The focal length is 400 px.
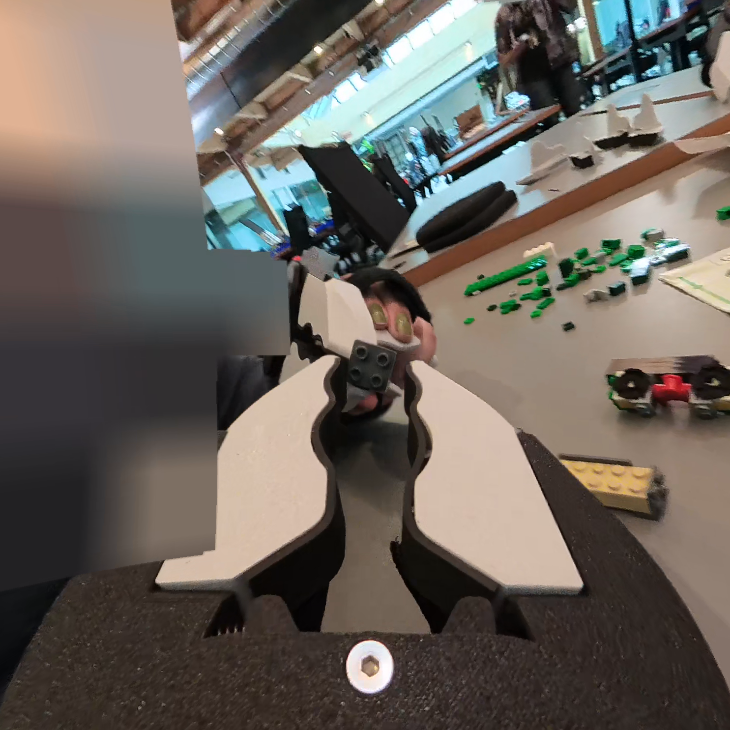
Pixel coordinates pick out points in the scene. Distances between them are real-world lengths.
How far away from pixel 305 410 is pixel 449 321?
0.378 metres

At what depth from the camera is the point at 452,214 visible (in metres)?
0.636

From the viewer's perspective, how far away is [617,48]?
16.894 feet

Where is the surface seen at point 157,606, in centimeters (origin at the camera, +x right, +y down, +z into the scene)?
(-3.1, 3.6, 5.8)

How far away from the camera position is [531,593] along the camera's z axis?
0.059 m

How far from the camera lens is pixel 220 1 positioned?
4431 millimetres

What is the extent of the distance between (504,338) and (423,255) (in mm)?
372

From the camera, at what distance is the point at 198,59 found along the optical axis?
172.43 inches

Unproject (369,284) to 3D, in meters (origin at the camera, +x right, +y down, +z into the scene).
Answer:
(0.003, -0.039, 0.199)

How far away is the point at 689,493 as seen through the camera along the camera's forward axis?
0.511ft

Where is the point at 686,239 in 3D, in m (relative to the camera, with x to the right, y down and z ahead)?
(0.275, -0.106, 0.338)

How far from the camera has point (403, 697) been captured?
0.044 m

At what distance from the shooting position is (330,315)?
0.540 ft

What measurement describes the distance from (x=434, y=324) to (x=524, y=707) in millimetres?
439

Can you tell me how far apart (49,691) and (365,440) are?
0.921 ft

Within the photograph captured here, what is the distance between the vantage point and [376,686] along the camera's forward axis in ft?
0.159

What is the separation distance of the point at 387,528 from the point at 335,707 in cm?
19.2

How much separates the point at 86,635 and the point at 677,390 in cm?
23.1
